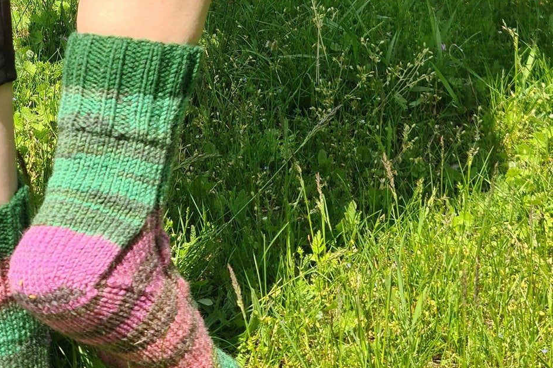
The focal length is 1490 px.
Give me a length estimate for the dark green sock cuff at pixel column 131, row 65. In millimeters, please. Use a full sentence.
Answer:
End to end, the dark green sock cuff at pixel column 131, row 65 spans about 95mm.
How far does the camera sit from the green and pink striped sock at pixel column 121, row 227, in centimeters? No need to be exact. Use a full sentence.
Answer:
In this image, the depth of the green and pink striped sock at pixel column 121, row 227 is roughly 108cm.
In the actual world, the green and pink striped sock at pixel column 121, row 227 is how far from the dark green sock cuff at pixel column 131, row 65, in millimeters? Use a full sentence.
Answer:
The straight-line distance between the green and pink striped sock at pixel column 121, row 227 and the dark green sock cuff at pixel column 131, row 65 is 119mm.
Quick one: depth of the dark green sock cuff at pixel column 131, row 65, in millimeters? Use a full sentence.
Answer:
In camera coordinates, the dark green sock cuff at pixel column 131, row 65 has a depth of 1057mm.
